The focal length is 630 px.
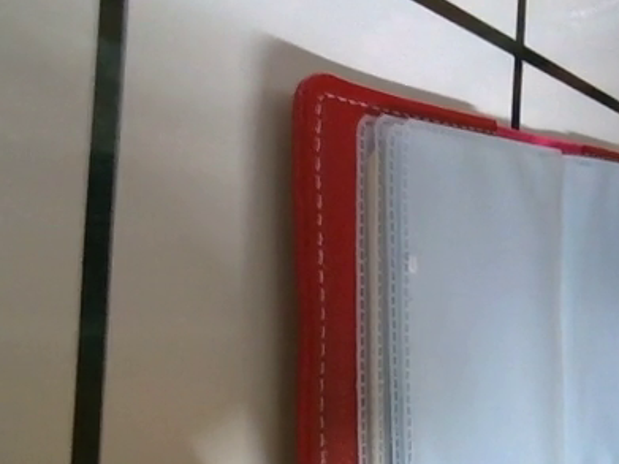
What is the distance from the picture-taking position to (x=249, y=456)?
3.95 inches

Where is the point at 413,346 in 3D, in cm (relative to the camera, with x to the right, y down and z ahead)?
(1.9, 2.1, 11.2)

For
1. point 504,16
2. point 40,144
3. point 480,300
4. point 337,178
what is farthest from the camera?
point 504,16

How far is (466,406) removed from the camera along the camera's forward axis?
0.399ft

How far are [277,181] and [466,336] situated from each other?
0.163ft

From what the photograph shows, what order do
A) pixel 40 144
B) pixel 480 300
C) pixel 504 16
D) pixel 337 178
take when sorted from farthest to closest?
1. pixel 504 16
2. pixel 480 300
3. pixel 337 178
4. pixel 40 144

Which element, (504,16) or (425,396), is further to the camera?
(504,16)

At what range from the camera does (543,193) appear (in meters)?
0.143

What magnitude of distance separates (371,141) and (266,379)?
43mm

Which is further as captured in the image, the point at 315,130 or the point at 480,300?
the point at 480,300

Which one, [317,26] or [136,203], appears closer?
[136,203]

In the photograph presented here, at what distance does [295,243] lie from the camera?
0.103 metres

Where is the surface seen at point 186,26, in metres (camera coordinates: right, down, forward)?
(-0.018, -0.030, 0.096)

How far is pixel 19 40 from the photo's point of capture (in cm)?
8.1

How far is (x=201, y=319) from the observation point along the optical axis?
96 millimetres

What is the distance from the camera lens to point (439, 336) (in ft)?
0.382

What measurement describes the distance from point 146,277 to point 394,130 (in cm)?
4.8

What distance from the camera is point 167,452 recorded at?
0.300 ft

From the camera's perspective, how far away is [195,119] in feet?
0.315

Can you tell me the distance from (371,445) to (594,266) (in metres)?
0.093

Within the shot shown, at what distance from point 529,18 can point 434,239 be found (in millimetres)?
76

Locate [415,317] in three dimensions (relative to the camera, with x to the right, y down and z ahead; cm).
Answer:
(1.9, 1.6, 11.2)
